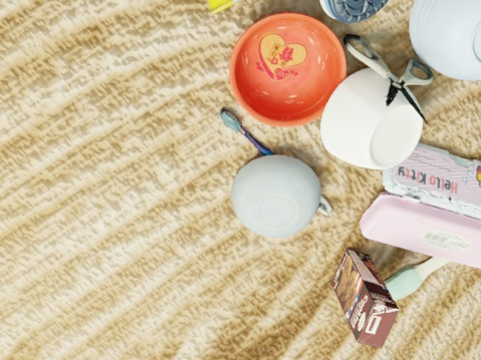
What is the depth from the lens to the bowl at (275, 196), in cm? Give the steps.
Edges: (230, 196), (321, 196)
Real size across the line of sight ≈ 10.6 cm
Apparent size = 321 − 230 = 91 px
Focal length ≈ 920 px
Distance = focal length × real size / apparent size = 920 × 10.6 / 91 = 107.2 cm
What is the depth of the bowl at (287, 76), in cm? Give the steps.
Edges: (228, 69), (347, 69)
Real size across the line of sight ≈ 13.2 cm
Apparent size = 347 − 228 = 119 px
Distance = focal length × real size / apparent size = 920 × 13.2 / 119 = 102.1 cm
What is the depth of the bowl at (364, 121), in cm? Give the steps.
Edges: (331, 94), (411, 154)
Real size across the line of sight ≈ 11.3 cm
Apparent size = √((411 − 331)² + (154 − 94)²) = 100 px
Distance = focal length × real size / apparent size = 920 × 11.3 / 100 = 104.0 cm
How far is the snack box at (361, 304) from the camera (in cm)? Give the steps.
Edges: (342, 257), (385, 342)
Real size across the line of sight ≈ 11.2 cm
Apparent size = √((385 − 342)² + (342 − 257)²) = 95 px
Distance = focal length × real size / apparent size = 920 × 11.2 / 95 = 108.5 cm
